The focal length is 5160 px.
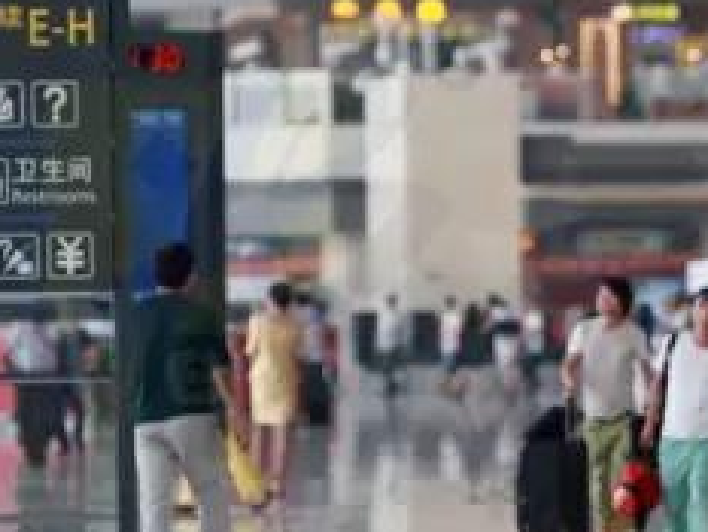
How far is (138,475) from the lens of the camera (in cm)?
2459

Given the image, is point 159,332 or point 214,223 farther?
point 214,223

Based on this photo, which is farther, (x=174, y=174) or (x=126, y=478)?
(x=174, y=174)

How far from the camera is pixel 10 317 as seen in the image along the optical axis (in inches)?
1244

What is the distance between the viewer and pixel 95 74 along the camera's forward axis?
2162cm

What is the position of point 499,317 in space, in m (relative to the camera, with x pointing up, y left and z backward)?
(-0.77, -2.17, -76.78)

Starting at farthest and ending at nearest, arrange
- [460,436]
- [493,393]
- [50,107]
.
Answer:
[493,393] → [460,436] → [50,107]

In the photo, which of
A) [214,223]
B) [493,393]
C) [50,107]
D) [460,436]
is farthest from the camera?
[493,393]

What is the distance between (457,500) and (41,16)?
54.0ft

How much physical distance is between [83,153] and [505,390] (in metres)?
52.3

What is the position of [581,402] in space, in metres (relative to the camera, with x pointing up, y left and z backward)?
(-0.76, -1.26, -28.54)

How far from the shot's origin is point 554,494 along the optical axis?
95.2 ft

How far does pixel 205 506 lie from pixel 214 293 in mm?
6952

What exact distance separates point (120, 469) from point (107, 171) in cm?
162

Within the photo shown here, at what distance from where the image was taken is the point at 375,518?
114 ft

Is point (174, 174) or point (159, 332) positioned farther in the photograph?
point (174, 174)

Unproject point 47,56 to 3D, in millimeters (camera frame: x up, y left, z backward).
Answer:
(876, 1281, -21611)

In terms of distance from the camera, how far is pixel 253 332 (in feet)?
125

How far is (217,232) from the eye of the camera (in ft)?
106

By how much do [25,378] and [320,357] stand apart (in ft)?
157

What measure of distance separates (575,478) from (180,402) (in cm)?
563

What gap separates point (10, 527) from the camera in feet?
108

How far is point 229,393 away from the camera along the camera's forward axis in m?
24.2
